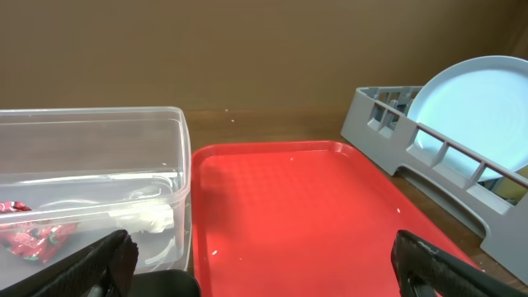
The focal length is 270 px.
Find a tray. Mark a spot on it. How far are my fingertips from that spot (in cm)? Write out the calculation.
Where the fingertips would meet: at (261, 243), depth: about 9.5 cm
Tray: at (298, 215), depth: about 35.1 cm
Ahead = object depth - fingertip depth = 35.1 - 9.5 = 25.6 cm
Right of the fingertips: about 4.6 cm
Down from the fingertips: about 5.4 cm
Total distance = sqrt(ahead^2 + right^2 + down^2) = sqrt(25.6^2 + 4.6^2 + 5.4^2) = 26.6 cm
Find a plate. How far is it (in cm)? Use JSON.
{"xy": [478, 107], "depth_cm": 40.2}
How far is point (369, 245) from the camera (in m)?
0.32
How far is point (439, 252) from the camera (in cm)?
7.3
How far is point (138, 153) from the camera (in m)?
0.36
